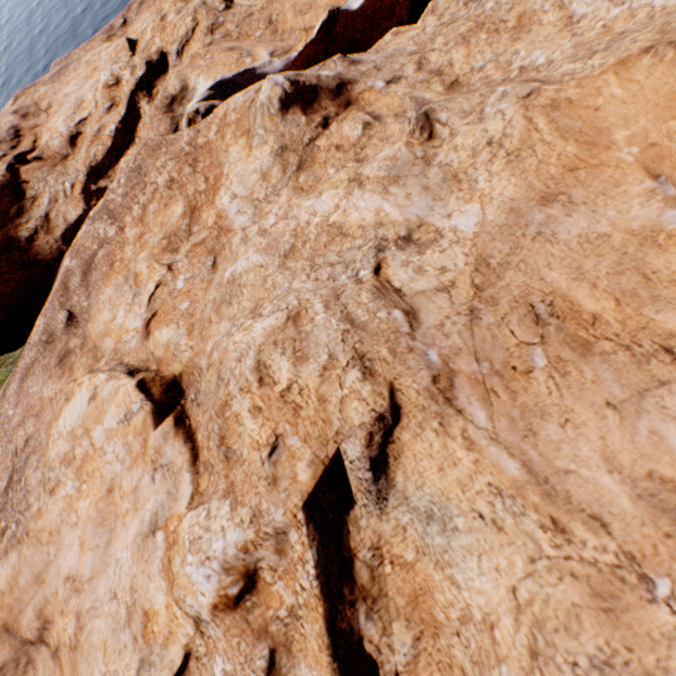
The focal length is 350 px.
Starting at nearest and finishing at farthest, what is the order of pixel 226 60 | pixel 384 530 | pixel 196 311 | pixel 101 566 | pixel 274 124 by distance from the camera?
pixel 384 530, pixel 101 566, pixel 196 311, pixel 274 124, pixel 226 60

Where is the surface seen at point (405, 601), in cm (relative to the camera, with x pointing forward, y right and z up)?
(1085, 211, -818)

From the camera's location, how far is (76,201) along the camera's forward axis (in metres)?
31.1

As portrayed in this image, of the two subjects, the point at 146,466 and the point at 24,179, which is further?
the point at 24,179

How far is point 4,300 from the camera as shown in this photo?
28606 mm

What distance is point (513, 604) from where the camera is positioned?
8.80 meters

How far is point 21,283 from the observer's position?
2900 cm

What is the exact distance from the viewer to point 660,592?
24.8ft

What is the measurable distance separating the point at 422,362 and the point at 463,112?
42.3 ft

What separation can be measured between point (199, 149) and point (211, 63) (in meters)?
8.92

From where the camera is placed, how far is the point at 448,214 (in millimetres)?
14390

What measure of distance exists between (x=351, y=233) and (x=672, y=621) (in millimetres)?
15132

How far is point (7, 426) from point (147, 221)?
46.6 ft

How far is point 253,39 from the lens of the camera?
3093cm

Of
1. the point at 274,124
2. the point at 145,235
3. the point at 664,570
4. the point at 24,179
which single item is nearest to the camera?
the point at 664,570

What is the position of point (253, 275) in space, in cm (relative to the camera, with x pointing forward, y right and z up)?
(1754, -425, 316)

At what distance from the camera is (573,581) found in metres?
8.07

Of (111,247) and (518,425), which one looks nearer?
(518,425)

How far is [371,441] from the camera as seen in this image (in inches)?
449

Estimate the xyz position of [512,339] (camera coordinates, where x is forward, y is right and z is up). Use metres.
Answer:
(11.95, 5.99, -0.06)

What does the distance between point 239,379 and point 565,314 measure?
463 inches

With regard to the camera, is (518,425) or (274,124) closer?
(518,425)

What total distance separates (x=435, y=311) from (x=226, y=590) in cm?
1168
